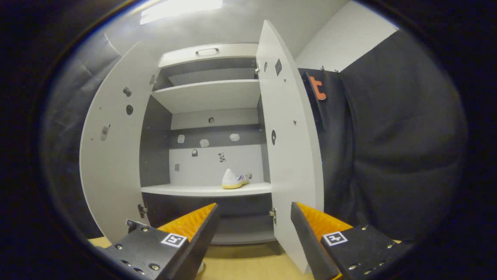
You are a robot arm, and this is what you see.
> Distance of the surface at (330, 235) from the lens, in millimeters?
Roughly 58 millimeters.
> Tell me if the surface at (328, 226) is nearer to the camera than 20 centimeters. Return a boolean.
true
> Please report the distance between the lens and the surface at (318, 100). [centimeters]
The depth is 94.2 centimeters.
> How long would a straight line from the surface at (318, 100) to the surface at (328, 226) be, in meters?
Roughly 1.081 meters in a straight line.
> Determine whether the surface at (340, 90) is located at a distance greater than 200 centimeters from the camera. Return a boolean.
false
